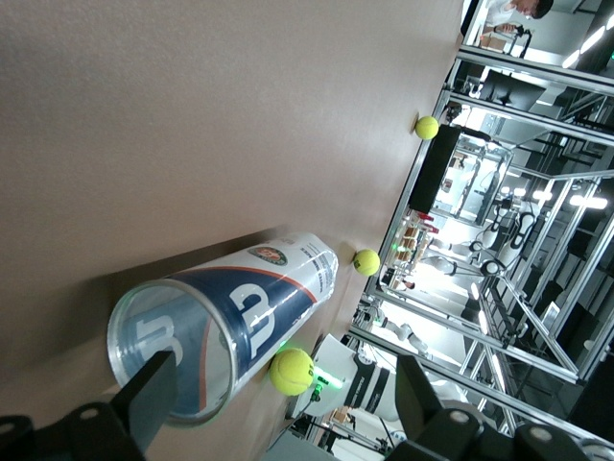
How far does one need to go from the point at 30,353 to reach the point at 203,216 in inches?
4.42

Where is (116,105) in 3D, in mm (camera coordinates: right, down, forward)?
(-76, -51, 145)

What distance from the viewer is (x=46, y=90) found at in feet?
0.39

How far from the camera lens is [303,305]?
26.3 centimetres

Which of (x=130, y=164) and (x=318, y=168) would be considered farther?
(x=318, y=168)

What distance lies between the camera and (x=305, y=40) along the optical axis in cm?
26.9

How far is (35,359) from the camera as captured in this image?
0.15 metres

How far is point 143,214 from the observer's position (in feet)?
0.60

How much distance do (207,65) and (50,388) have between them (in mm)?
169

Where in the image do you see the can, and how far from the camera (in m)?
(246, 305), 0.205 m

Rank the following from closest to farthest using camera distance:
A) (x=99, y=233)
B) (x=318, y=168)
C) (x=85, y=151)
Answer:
(x=85, y=151) → (x=99, y=233) → (x=318, y=168)

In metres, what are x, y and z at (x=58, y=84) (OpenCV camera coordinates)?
(-0.083, -0.049, 0.122)

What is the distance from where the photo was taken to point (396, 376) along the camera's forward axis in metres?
0.15

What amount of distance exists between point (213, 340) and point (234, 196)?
0.323ft

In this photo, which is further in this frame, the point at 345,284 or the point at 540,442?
the point at 345,284

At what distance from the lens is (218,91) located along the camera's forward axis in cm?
20.0

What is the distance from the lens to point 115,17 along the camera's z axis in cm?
13.1

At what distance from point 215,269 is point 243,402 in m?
0.34
